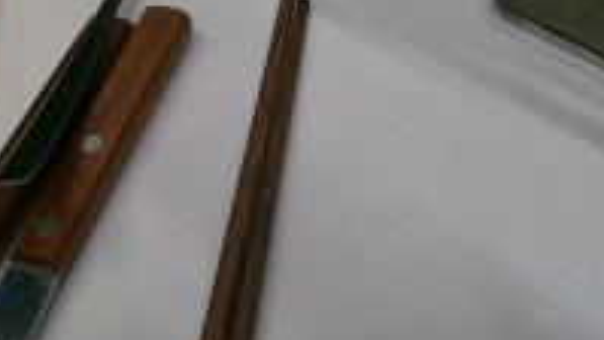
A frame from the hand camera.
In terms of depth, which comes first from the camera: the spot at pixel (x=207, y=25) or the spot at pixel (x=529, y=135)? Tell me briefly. The nearer one is the spot at pixel (x=529, y=135).
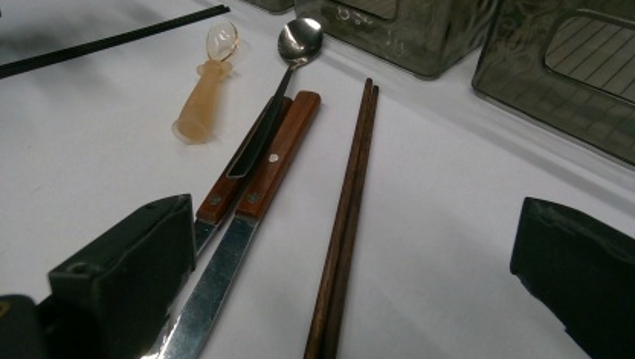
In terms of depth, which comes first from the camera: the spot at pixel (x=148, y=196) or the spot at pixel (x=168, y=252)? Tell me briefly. The nearer one is the spot at pixel (x=168, y=252).
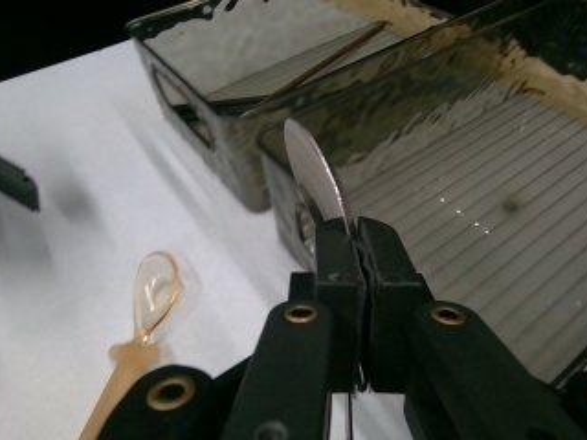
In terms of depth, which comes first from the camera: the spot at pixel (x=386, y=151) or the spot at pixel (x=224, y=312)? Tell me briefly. The nearer one is the spot at pixel (x=224, y=312).
